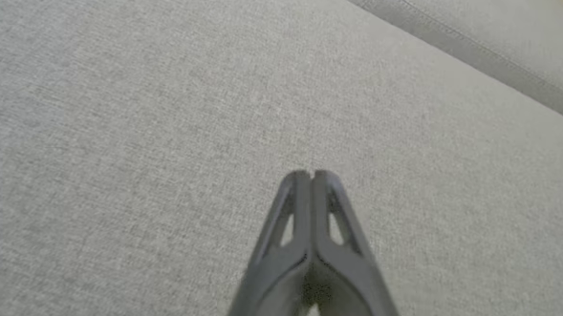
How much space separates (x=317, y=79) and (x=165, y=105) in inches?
4.05

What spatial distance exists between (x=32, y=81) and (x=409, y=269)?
0.18 m

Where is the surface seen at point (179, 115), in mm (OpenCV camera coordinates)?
(-47, -20, 219)

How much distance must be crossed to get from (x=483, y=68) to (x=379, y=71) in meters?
0.38

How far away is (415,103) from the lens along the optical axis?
317 mm

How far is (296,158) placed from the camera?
0.23 m

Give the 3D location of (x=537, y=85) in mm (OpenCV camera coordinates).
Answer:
(368, -105, 645)

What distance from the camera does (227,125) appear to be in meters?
0.23

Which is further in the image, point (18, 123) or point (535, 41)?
point (535, 41)

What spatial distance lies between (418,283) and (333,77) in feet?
0.46

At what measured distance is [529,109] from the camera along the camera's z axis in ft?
1.38

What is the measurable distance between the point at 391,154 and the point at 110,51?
0.519ft

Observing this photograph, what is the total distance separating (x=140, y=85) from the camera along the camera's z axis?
0.22 m

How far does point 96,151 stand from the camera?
0.622 ft

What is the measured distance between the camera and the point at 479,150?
1.013 ft

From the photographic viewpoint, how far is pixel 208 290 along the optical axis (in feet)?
0.57

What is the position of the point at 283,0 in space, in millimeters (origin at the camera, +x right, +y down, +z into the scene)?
(2, -119, 347)

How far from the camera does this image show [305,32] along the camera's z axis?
0.32 meters

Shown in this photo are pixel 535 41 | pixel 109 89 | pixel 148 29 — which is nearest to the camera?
pixel 109 89

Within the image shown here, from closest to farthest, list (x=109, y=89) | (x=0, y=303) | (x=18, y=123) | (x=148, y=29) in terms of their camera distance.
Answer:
(x=0, y=303) → (x=18, y=123) → (x=109, y=89) → (x=148, y=29)

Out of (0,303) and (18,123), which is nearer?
(0,303)

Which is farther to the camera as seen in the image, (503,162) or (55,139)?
(503,162)
